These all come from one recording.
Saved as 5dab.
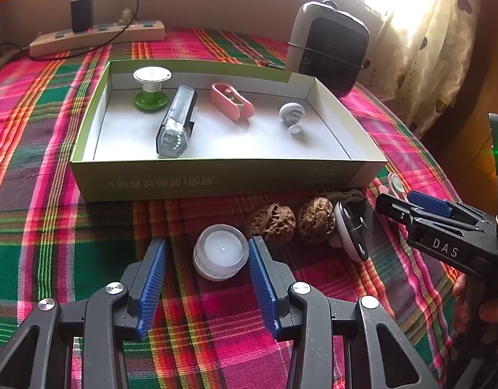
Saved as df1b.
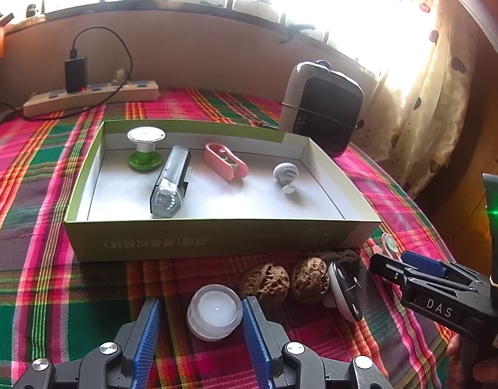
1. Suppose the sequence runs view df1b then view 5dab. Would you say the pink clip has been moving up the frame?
yes
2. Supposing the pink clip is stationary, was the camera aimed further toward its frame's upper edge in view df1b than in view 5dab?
yes
